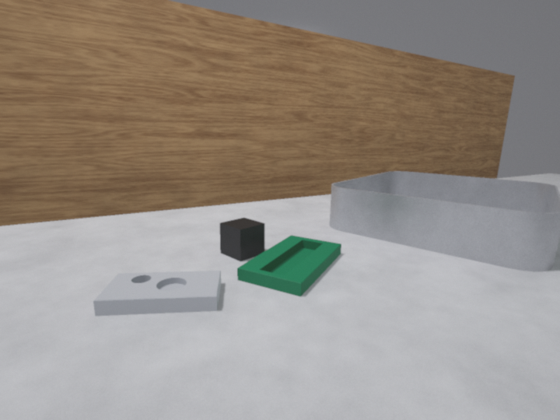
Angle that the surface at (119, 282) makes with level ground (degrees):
0
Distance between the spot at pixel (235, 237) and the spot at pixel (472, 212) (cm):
25.9
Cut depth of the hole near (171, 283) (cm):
0.6
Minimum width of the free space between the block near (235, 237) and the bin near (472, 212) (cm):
14.0
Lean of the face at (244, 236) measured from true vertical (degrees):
0
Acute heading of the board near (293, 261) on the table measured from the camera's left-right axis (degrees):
63
